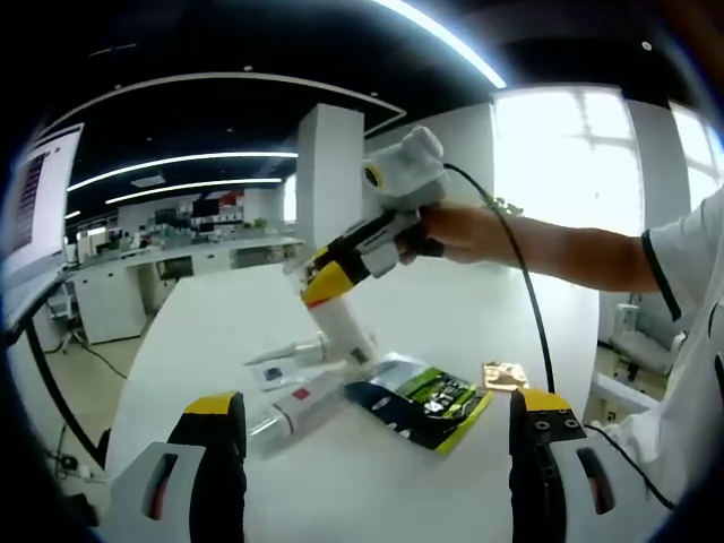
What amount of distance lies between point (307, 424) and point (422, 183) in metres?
0.260

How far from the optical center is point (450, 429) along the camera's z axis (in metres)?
0.196

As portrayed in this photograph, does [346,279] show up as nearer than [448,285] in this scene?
Yes

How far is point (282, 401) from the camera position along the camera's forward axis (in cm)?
20.1

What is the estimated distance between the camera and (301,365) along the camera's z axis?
307 millimetres

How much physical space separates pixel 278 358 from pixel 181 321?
1.008 ft

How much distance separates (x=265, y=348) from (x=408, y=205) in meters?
0.298

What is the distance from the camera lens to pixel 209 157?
11.170 ft

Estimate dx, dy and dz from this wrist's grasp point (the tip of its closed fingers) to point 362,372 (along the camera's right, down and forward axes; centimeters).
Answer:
(-1.1, 6.2, 17.0)

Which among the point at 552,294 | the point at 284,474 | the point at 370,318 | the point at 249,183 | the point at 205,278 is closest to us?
the point at 284,474

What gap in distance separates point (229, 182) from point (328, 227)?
11.129ft

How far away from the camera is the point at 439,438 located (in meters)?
0.186

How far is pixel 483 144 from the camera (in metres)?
2.209

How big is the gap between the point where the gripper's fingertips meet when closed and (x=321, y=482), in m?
0.116

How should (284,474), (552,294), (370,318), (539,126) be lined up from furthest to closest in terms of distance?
(539,126) → (552,294) → (370,318) → (284,474)

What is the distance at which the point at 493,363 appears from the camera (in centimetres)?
30.3

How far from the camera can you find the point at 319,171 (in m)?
2.668

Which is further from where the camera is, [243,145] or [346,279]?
[243,145]

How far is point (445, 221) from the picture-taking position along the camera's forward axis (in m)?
0.225

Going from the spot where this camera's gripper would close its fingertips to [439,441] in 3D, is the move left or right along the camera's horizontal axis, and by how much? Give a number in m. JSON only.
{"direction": "right", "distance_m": 0.064}

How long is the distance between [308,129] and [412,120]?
4.950ft

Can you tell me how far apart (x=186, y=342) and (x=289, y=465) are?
1.067 ft

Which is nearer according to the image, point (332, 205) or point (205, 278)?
point (205, 278)

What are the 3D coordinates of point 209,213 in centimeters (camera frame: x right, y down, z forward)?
(-341.5, -151.2, 402.1)

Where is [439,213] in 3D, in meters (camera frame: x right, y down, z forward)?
(0.066, -0.072, 0.226)

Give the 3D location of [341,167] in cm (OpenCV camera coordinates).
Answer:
(-40.8, -150.7, 280.7)

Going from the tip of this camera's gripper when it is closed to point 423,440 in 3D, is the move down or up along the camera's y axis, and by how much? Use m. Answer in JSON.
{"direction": "down", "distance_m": 0.093}
